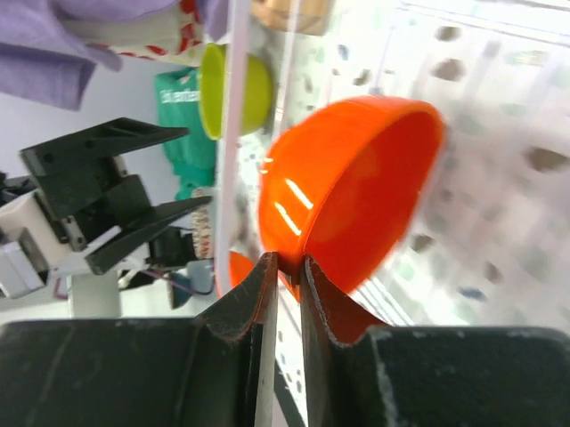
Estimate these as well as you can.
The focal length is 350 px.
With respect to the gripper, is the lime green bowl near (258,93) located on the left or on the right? left
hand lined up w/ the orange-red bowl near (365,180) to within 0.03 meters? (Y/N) N
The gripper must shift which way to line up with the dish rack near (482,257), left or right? right
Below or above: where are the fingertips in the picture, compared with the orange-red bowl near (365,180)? below
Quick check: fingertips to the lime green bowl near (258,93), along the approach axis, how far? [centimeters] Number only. 28.6
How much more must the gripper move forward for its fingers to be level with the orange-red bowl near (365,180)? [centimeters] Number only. 6.8
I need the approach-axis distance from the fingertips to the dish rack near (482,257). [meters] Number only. 0.027
